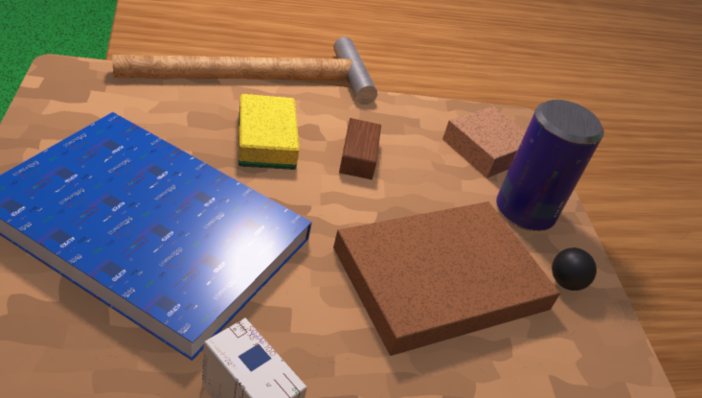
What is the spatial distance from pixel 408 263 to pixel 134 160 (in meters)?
0.266

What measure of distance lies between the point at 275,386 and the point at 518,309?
0.779ft

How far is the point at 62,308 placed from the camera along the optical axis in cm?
49.8

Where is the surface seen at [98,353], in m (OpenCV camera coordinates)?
(-0.183, 0.112, 0.476)

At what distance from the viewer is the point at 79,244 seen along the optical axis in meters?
0.516

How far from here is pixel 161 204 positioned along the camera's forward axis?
562 mm

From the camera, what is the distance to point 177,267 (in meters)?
0.516

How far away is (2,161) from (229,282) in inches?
10.15

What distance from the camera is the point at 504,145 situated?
71.4 centimetres

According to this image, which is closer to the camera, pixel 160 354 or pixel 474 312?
pixel 160 354

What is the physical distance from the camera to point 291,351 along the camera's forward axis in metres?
0.506

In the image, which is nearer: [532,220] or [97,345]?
[97,345]

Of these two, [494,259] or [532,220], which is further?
[532,220]

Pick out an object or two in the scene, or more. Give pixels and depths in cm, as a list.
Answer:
- block (360,149): 66.8 cm
- hammer (255,68): 75.2 cm
- book (144,228): 53.9 cm
- box (485,140): 71.4 cm

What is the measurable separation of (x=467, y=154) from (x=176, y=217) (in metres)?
0.332

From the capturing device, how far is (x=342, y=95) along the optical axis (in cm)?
77.9

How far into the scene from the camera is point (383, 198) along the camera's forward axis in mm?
657

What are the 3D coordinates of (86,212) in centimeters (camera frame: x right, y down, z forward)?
(-21.8, 1.1, 54.1)
